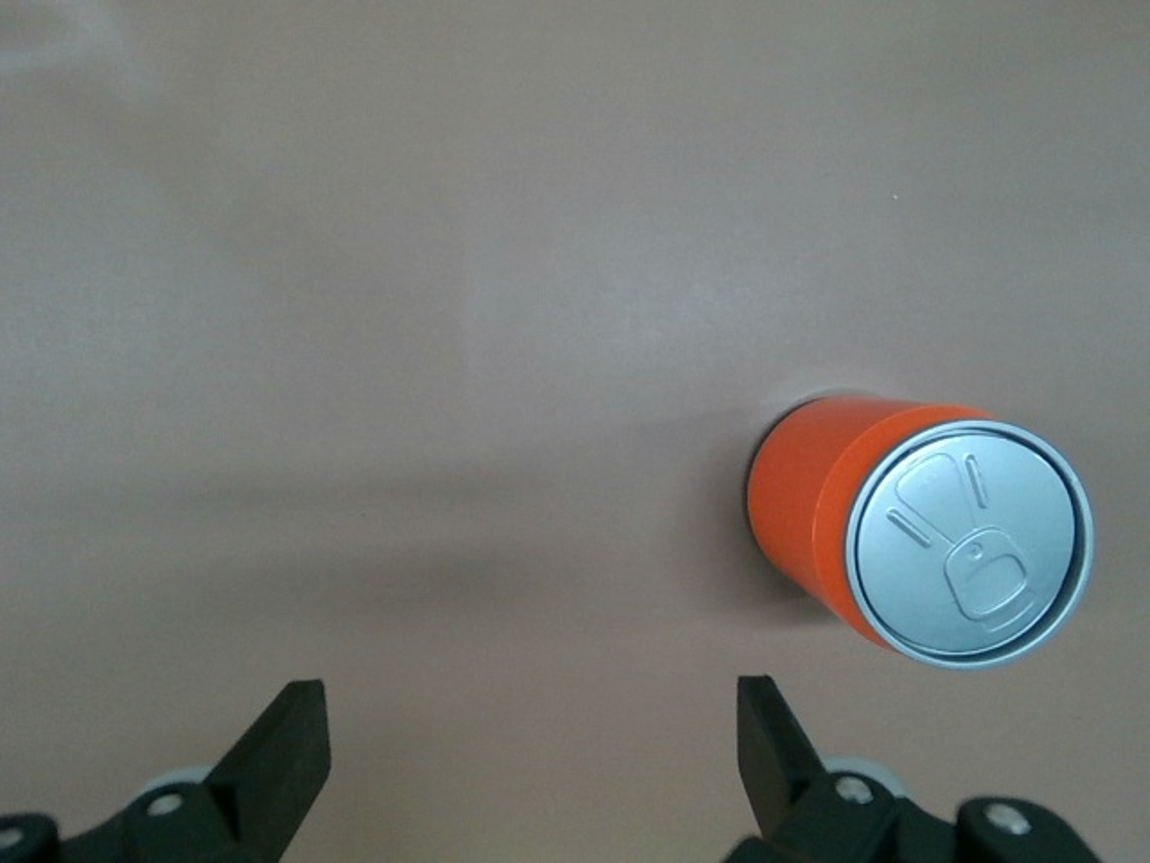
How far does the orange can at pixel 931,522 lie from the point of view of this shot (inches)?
About 17.8 inches.
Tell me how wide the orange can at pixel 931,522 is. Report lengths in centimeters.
Something like 16.5 centimeters.
